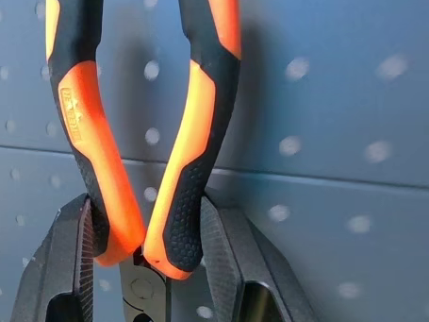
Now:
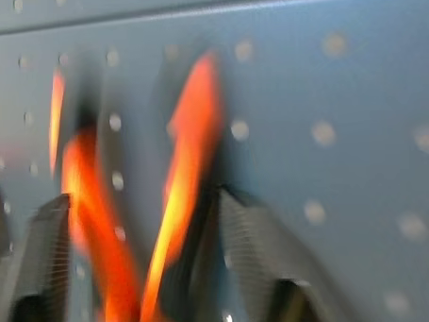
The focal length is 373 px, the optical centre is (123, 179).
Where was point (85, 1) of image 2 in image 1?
out of view
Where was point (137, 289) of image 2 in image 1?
out of view
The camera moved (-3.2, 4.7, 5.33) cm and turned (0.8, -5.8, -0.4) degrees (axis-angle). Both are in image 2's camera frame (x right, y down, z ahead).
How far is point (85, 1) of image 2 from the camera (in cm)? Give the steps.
Match in image 1: out of view, so can't triangulate
Depth ~ 14.3 cm
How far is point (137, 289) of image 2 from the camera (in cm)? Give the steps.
Match in image 1: out of view, so can't triangulate
Depth ~ 16.9 cm
